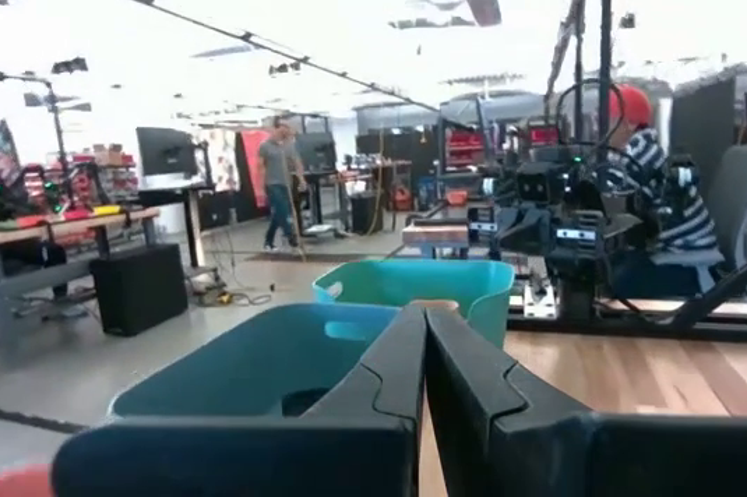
1. Is the monitor at column 166, row 145 small enough across to fit a 0.3 metres opening? (yes/no)
No
2. What is the true 3D distance from the monitor at column 166, row 145 to the teal basket at column 390, row 282? In m, please.
4.29
3. Compare the teal basket at column 390, row 282 with the orange basket at column 455, row 196: which one is closer to the camera?
teal basket
